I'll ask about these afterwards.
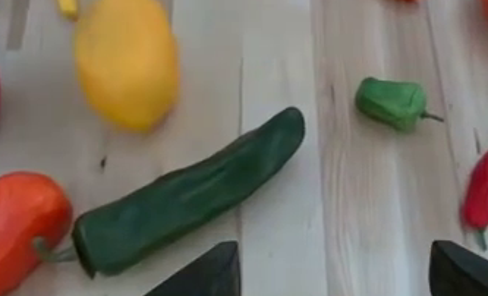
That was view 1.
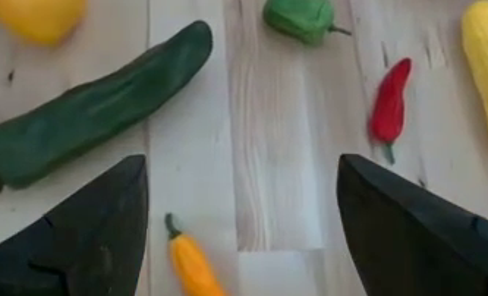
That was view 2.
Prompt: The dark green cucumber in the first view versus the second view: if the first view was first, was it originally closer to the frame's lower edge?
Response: Yes.

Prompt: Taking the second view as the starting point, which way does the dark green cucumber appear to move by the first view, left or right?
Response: Right.

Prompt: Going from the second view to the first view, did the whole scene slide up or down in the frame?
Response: Down.

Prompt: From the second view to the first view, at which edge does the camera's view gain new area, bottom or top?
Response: Top.

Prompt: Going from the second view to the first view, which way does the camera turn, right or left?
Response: Left.

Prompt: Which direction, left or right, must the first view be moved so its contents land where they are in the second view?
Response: Left.

